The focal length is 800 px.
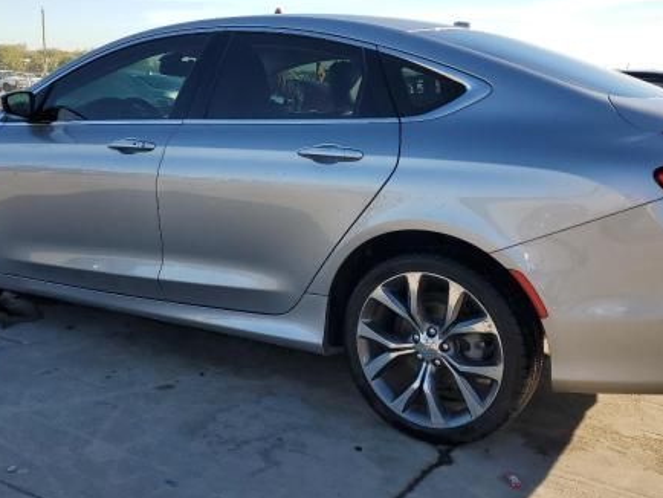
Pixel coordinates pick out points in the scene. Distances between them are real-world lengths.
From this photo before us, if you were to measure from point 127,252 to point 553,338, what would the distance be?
2086 mm

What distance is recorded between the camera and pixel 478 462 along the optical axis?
309 cm

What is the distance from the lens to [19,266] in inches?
173

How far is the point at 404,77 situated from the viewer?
10.5 ft

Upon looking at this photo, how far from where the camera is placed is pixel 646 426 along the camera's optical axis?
3.40 metres

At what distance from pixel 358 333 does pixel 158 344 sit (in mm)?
1442

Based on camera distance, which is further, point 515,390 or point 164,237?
point 164,237

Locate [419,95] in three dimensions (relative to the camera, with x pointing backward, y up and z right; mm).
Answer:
(-3148, 608, 348)

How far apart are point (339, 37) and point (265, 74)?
0.40 m

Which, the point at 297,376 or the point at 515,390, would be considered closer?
the point at 515,390

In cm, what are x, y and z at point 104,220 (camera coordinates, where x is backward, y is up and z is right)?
(-396, 14, -111)

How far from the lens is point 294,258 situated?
3390 millimetres

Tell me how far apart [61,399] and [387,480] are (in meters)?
1.54

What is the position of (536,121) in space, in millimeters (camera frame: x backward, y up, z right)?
(-2869, 461, 743)

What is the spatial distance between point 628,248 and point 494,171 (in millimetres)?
532

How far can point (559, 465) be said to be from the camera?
307 centimetres

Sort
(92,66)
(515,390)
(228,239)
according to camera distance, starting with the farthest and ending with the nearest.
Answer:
(92,66) → (228,239) → (515,390)

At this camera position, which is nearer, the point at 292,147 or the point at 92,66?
the point at 292,147

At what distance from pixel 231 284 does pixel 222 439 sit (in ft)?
2.25

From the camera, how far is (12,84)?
46394 millimetres

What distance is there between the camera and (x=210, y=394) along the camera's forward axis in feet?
12.0

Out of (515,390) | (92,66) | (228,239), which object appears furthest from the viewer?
(92,66)

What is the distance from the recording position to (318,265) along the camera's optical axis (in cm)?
332
